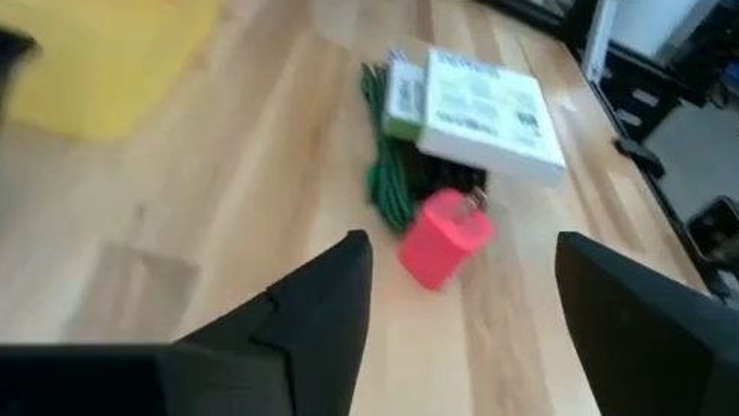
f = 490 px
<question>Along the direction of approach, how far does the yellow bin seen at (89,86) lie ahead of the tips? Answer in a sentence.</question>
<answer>The approach depth from the fingertips to the yellow bin seen at (89,86) is about 11.8 cm.</answer>
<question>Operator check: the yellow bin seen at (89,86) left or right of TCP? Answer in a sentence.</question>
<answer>To line up with the yellow bin seen at (89,86), the gripper must shift left.</answer>
